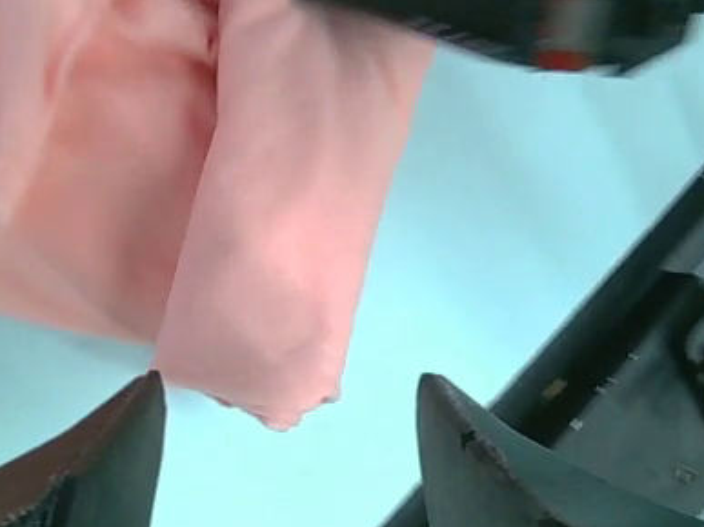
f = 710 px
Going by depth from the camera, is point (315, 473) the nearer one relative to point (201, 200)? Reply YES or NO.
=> NO
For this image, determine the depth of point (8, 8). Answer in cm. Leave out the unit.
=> 18.5
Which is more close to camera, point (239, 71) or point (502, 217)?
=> point (239, 71)
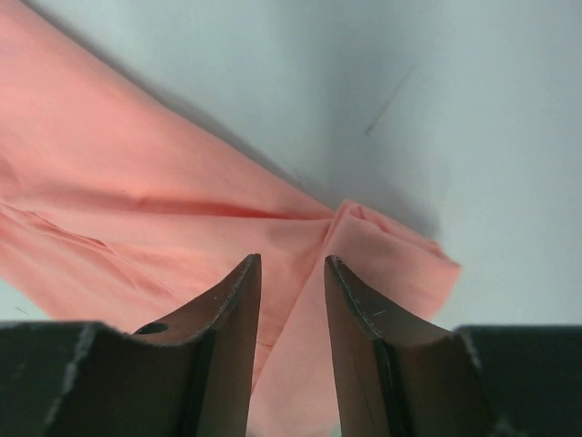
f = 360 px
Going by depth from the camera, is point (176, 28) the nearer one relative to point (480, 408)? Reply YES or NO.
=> NO
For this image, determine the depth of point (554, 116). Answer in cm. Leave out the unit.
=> 12.6
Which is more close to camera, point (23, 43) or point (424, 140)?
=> point (424, 140)
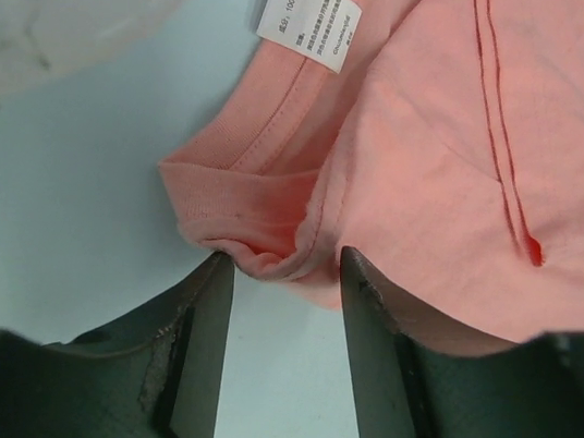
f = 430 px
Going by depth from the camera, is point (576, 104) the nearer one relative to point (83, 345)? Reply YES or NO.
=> NO
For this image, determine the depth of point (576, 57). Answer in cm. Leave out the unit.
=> 21.9
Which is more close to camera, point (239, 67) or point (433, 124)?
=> point (239, 67)
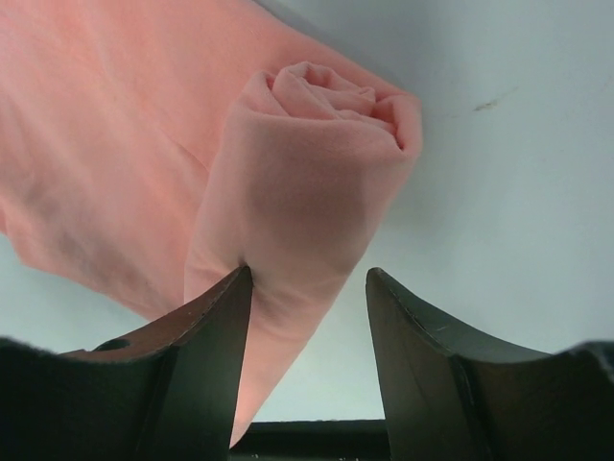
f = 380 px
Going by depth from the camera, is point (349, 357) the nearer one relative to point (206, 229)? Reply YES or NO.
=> NO
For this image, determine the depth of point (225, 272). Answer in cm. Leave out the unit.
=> 15.8
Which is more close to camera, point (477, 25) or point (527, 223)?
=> point (477, 25)
